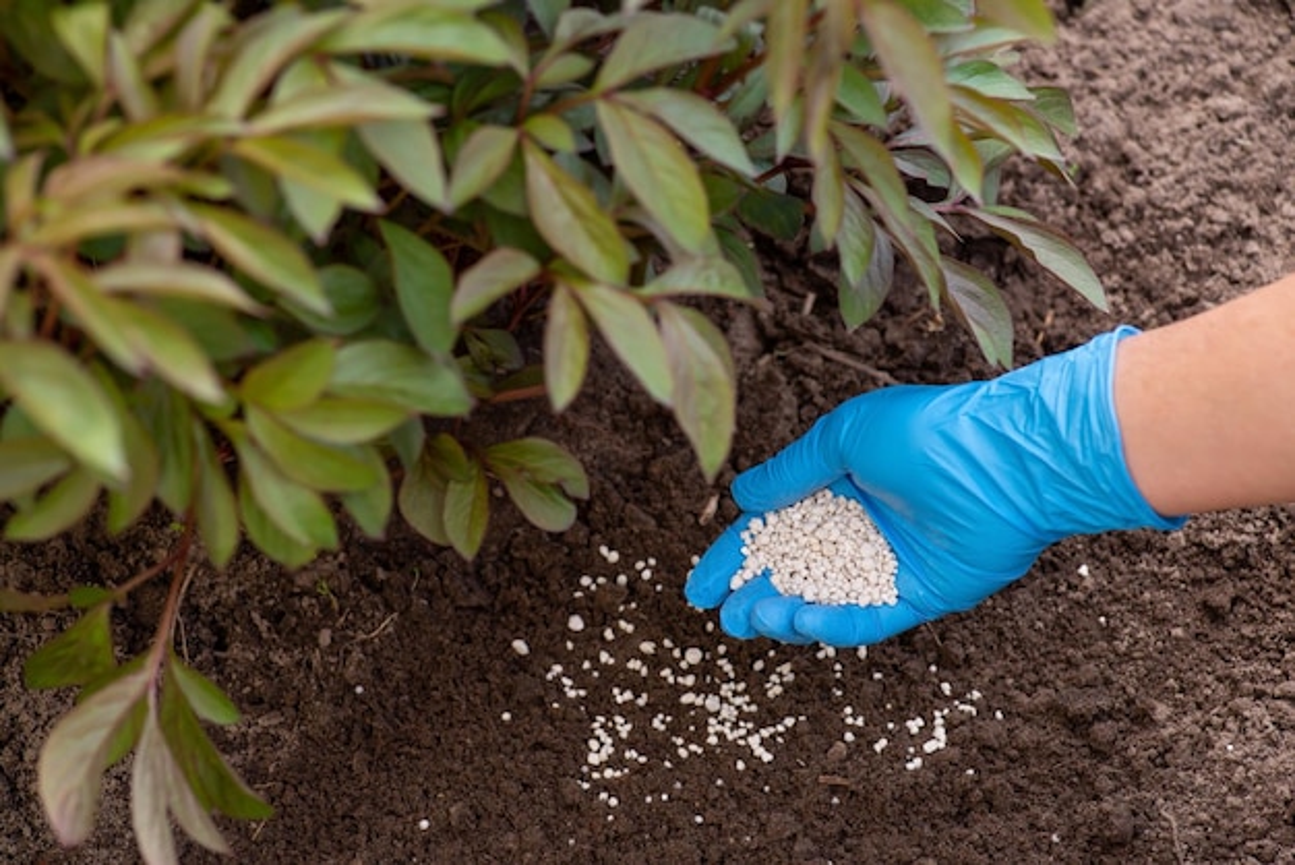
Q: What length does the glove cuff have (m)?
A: 0.076 m
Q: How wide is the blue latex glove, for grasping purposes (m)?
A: 0.093 m
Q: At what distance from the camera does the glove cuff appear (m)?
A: 0.804 m
